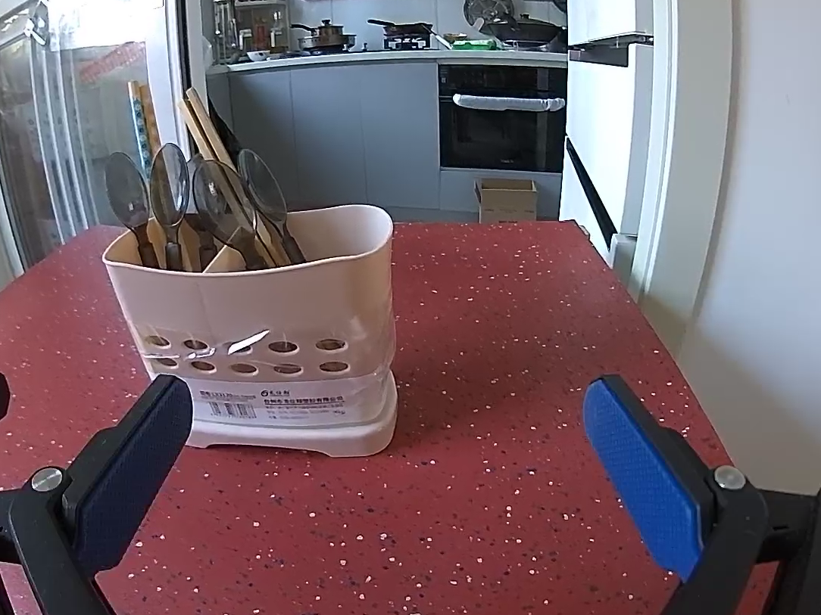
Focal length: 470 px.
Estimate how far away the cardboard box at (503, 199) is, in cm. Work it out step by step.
Actual size ≈ 24.2 cm
Opposite edges: (478, 200), (537, 198)
Size in the image = √((537 - 478)² + (200 - 198)²) = 59 px
Depth = focal length × actual size / size in the image = 470 × 24.2 / 59 = 192.8 cm
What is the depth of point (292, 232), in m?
0.278
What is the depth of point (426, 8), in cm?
220.3
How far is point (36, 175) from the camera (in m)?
0.836
